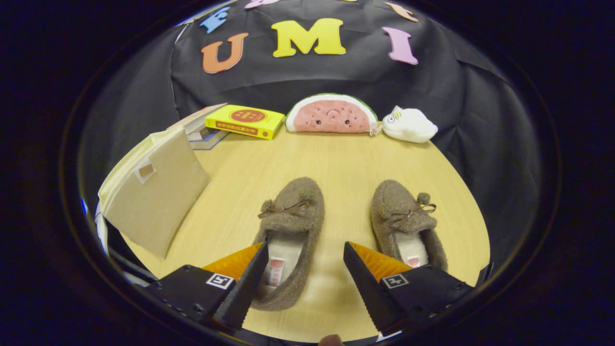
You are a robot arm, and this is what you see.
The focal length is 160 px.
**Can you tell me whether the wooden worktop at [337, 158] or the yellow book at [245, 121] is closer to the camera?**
The wooden worktop sits closer.

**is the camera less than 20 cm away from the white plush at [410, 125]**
No.

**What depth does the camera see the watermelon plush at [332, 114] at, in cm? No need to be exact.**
44 cm.

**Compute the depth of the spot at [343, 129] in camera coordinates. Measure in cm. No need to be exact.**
Roughly 48 cm.

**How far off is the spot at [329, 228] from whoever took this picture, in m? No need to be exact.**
I'd estimate 0.24 m.

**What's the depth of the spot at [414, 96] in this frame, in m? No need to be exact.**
It's 0.58 m away.

